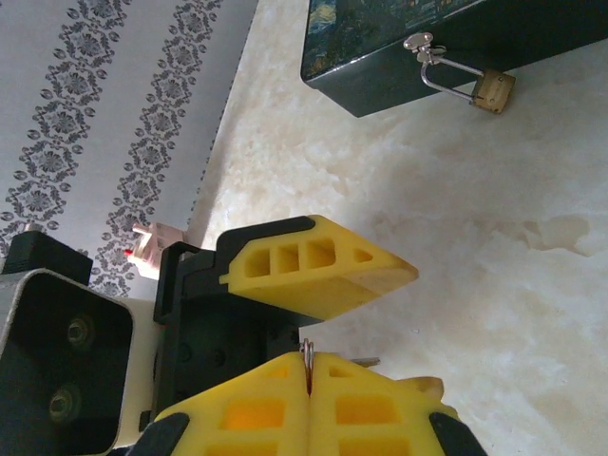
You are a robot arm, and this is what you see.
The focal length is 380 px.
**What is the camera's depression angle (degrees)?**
44°

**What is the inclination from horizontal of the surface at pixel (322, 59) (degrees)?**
1°

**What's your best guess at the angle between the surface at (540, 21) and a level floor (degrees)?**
88°

